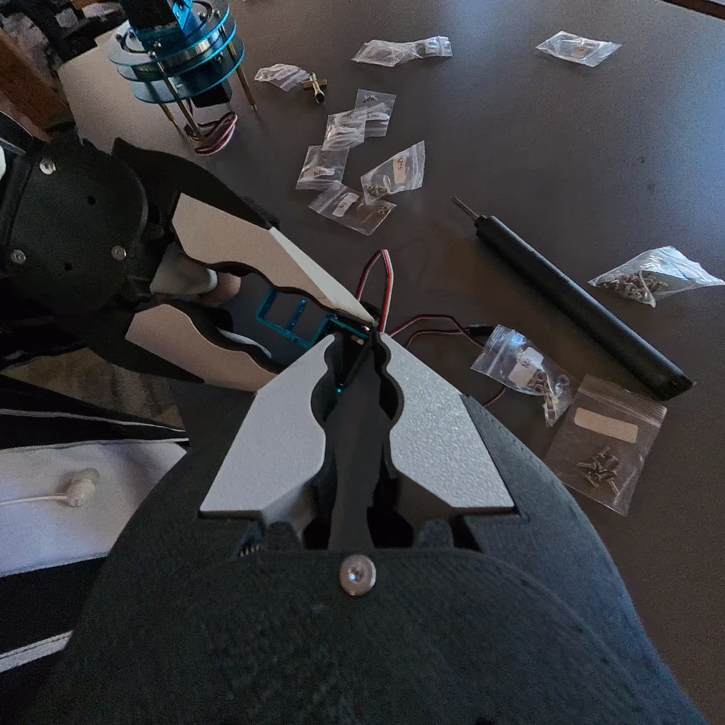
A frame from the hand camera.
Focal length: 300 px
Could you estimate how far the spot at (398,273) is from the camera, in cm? 22.9
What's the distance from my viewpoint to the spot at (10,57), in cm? 212.3
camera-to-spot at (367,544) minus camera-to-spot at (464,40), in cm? -16.5
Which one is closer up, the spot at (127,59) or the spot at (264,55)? spot at (127,59)
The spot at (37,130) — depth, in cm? 234.9
